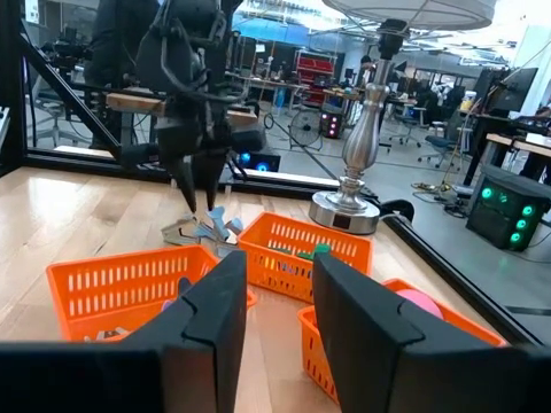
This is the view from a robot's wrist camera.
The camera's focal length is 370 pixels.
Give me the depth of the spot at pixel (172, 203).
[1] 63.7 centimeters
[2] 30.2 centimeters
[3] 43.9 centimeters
[1] 63.7 centimeters
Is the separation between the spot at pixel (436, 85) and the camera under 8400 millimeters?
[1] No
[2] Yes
[2] Yes
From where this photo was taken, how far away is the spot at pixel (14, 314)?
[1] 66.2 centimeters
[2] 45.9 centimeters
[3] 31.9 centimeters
[3] 31.9 centimeters
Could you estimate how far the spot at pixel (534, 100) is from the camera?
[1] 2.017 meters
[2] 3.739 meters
[2] 3.739 meters
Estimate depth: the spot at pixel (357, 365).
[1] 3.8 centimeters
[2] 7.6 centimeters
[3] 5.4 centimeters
[2] 7.6 centimeters
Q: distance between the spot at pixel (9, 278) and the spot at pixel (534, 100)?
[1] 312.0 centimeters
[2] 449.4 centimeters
[2] 449.4 centimeters
